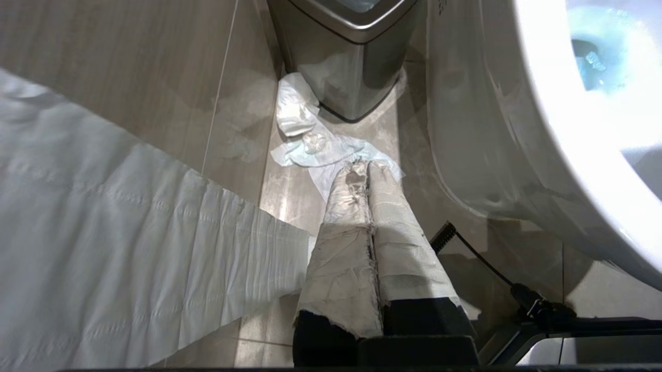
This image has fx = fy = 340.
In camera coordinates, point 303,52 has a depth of 0.592 m.
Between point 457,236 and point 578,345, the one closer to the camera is point 578,345.
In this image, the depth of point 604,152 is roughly 0.270 m.
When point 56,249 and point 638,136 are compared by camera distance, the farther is point 638,136.
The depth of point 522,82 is 0.299 m.
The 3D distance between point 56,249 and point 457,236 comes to 0.683 m.
